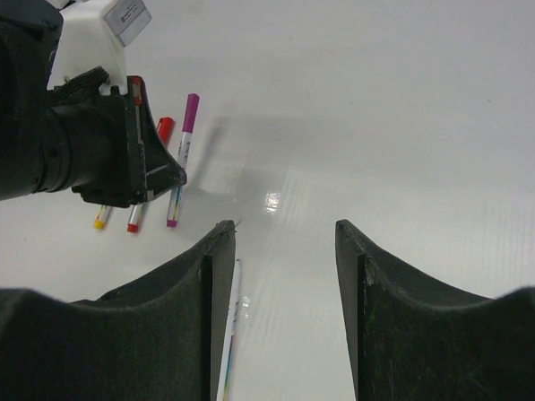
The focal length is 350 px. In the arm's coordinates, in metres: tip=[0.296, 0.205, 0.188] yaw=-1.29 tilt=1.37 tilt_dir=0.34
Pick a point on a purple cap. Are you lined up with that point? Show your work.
Purple cap: pixel (193, 102)
Going straight down, the gripper lands at: (336, 297)
Gap right in the picture ≈ -0.136 m
Gap up in the picture ≈ 0.200 m
Picture right, in the arm's axes = (cos(yaw), sin(yaw)) = (cos(-1.29), sin(-1.29)) = (0.277, -0.961)
Picture up, in the arm's axes = (-sin(yaw), cos(yaw)) = (0.961, 0.277)
Move = gap right × picture right + gap up × picture up = -0.136 × (0.277, -0.961) + 0.200 × (0.961, 0.277) = (0.155, 0.186) m
New position = tip + move = (0.296, 0.205) + (0.155, 0.186) = (0.451, 0.391) m
Distance to move = √(0.155² + 0.186²) = 0.242 m
Lined up (within 0.02 m)? 0.242 ≥ 0.02, so no
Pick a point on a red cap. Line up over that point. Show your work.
Red cap: pixel (167, 122)
Going straight down, the gripper lands at: (336, 297)
Gap right in the picture ≈ -0.184 m
Gap up in the picture ≈ 0.204 m
Picture right, in the arm's axes = (cos(yaw), sin(yaw)) = (cos(-1.29), sin(-1.29)) = (0.277, -0.961)
Picture up, in the arm's axes = (-sin(yaw), cos(yaw)) = (0.961, 0.277)
Move = gap right × picture right + gap up × picture up = -0.184 × (0.277, -0.961) + 0.204 × (0.961, 0.277) = (0.145, 0.233) m
New position = tip + move = (0.296, 0.205) + (0.145, 0.233) = (0.441, 0.438) m
Distance to move = √(0.145² + 0.233²) = 0.274 m
Lined up already (within 0.02 m)? 0.274 ≥ 0.02, so no
